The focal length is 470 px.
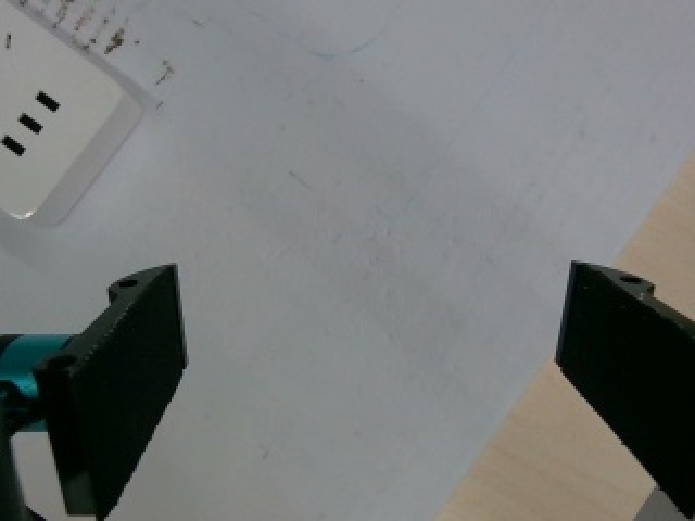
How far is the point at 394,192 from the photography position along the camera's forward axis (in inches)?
10.91

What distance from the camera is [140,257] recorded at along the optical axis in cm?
26.0

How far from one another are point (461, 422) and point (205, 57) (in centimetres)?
25.8

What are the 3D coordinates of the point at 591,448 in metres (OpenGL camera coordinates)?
(0.147, -0.114, -0.293)

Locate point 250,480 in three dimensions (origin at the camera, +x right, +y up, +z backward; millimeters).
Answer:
(-55, -125, -265)

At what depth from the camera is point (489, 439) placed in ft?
0.921

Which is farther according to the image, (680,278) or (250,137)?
(680,278)

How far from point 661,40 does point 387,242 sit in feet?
0.692

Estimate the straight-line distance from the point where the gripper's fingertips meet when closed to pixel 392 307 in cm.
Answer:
16.6

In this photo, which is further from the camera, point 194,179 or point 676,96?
point 676,96

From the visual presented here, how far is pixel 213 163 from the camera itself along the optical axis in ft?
0.871

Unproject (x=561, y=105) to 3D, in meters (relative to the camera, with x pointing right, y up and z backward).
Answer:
(0.128, 0.093, -0.290)

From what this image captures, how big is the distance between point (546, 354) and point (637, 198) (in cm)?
11.0

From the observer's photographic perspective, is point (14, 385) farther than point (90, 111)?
No

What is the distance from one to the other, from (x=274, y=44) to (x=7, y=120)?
14.6cm

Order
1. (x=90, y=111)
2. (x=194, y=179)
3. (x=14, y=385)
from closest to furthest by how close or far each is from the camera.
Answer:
1. (x=14, y=385)
2. (x=90, y=111)
3. (x=194, y=179)

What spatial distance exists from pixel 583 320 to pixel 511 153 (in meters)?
0.209

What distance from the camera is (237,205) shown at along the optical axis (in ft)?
0.875

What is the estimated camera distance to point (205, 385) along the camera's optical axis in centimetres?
26.3

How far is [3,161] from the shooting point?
8.83 inches

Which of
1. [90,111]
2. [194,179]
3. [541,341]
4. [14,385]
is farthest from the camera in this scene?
[541,341]

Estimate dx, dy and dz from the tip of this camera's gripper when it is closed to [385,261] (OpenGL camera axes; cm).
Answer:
(1.9, 0.6, -16.3)

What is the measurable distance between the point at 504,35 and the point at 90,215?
26.5cm

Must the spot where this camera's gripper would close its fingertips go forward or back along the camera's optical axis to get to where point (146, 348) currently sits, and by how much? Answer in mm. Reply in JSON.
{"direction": "back", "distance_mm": 31}

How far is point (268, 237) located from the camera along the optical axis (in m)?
0.268

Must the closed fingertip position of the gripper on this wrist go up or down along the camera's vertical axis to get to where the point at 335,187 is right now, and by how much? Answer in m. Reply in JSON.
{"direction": "up", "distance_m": 0.048}

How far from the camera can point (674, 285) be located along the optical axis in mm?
298
